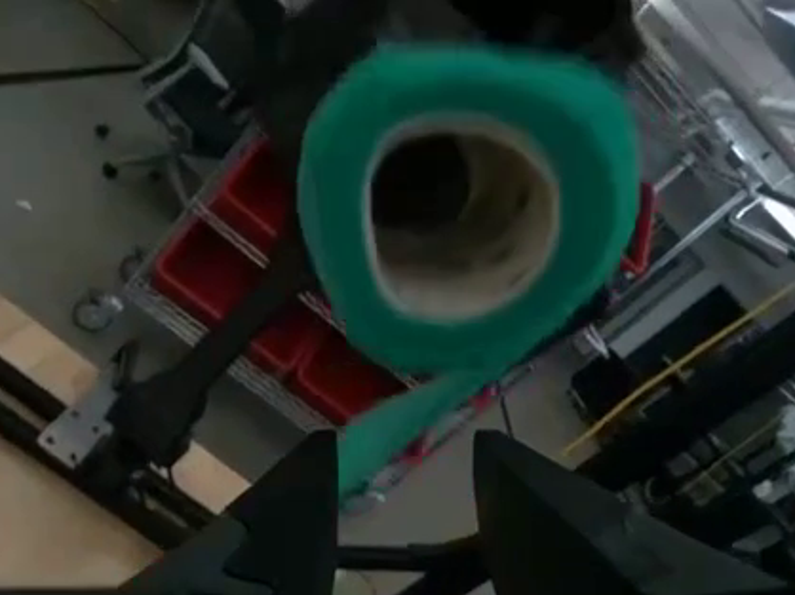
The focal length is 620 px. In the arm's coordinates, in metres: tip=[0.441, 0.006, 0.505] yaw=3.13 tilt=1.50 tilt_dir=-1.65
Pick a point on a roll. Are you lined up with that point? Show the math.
Roll: at (453, 287)
Spot straight below the gripper: (406, 454)
Offset right in the picture: about -0.013 m, ignoring height (the point only appears right of the landing spot because of the viewpoint)
Offset up in the picture: about 0.011 m
Picture right, in the arm's axes = (cos(yaw), sin(yaw)) = (cos(3.13), sin(3.13)) = (-1.000, 0.012)
Picture up, in the arm's axes = (-sin(yaw), cos(yaw)) = (-0.012, -1.000)
Move = offset right * picture right + offset up * picture up = -0.013 * (-1.000, 0.012) + 0.011 * (-0.012, -1.000) = (0.013, -0.011) m
Goal = tip + move = (0.441, 0.006) + (0.013, -0.011) = (0.454, -0.005) m
Length of the move = sqrt(0.013^2 + (-0.011)^2) = 0.017 m
Lined up (within 0.02 m)? 0.017 < 0.02, so yes
